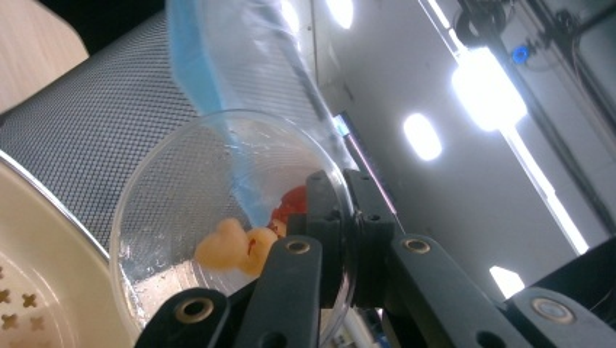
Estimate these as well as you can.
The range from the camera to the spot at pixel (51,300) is 5.7 inches.
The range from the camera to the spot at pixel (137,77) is 8.5 inches.
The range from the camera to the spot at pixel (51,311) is 5.7 inches.
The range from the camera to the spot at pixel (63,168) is 8.4 inches.
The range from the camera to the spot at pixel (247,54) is 7.0 inches.
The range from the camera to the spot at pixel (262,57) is 7.2 inches.
